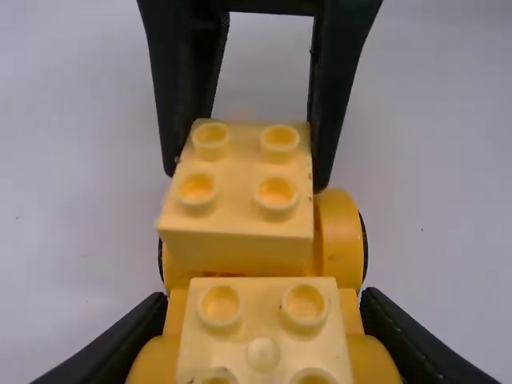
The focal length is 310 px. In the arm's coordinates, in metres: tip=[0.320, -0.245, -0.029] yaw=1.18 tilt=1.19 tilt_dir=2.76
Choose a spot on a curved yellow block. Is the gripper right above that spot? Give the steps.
Curved yellow block: at (338, 232)
Where the gripper would land: (264, 308)
Gap right in the picture ≈ 0.022 m
Gap up in the picture ≈ 0.013 m
Picture right, in the arm's axes = (cos(yaw), sin(yaw)) = (cos(1.18), sin(1.18)) = (0.381, 0.925)
Picture up, in the arm's axes = (-sin(yaw), cos(yaw)) = (-0.925, 0.381)
Move = gap right * picture right + gap up * picture up = 0.022 * (0.381, 0.925) + 0.013 * (-0.925, 0.381) = (-0.004, 0.025) m
Goal = tip + move = (0.320, -0.245) + (-0.004, 0.025) = (0.316, -0.220) m
Length of the move = sqrt((-0.004)^2 + 0.025^2) = 0.025 m
Lined up (within 0.02 m)? 0.025 >= 0.02, so no
